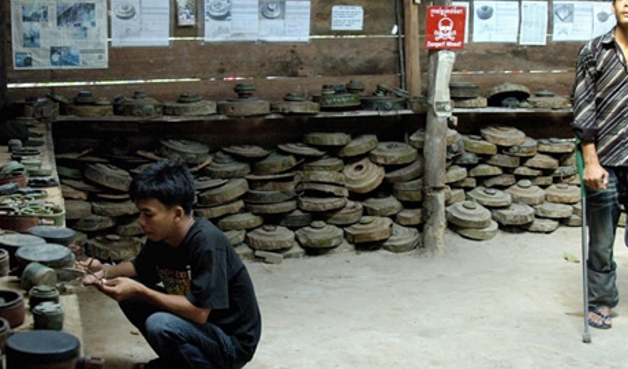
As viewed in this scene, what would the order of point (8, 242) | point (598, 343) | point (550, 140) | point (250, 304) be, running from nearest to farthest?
point (8, 242) → point (250, 304) → point (598, 343) → point (550, 140)

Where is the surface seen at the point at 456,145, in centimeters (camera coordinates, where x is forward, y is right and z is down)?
(716, 129, -35)

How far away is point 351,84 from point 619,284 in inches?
109

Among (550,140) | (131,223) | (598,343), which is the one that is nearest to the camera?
(598,343)

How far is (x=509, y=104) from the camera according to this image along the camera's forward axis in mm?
7299

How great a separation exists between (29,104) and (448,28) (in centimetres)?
328

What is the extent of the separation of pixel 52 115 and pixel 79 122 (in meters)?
0.55

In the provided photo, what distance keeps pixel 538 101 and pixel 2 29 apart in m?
4.68

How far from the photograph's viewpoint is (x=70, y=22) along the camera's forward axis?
20.8 ft

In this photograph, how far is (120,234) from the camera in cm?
629

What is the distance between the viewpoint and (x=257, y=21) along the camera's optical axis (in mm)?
6858

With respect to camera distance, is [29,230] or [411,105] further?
[411,105]

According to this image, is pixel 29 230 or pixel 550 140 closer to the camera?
pixel 29 230

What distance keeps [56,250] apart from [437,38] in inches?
165

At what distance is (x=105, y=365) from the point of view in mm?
4213

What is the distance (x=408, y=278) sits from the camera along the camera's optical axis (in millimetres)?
6123

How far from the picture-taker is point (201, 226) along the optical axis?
351 cm

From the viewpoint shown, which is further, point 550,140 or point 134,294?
point 550,140

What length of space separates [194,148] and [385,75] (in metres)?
1.95

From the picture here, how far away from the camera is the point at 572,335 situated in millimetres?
4803

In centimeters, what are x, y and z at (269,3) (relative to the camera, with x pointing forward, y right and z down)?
(687, -38, -156)

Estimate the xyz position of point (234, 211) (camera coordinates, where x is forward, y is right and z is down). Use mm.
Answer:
(6577, -663, 221)

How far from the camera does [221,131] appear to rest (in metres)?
6.97
